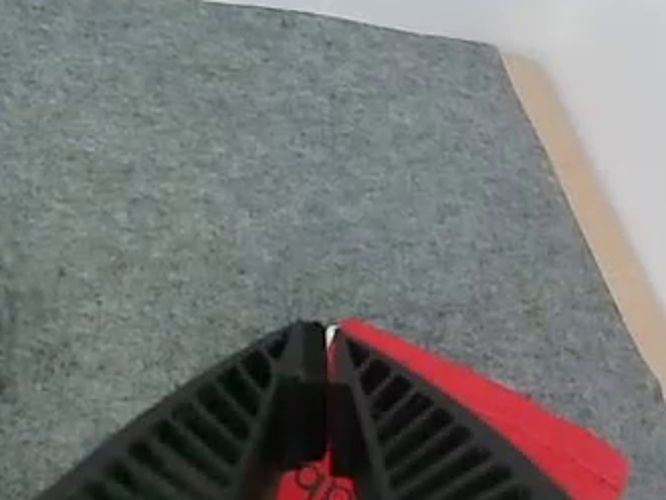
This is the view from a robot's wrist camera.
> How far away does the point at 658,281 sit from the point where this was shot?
61.9 centimeters.
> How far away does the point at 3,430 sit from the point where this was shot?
39.7 centimeters.
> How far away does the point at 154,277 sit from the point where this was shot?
46.6 centimeters.
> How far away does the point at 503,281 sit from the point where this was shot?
55.3 centimeters.
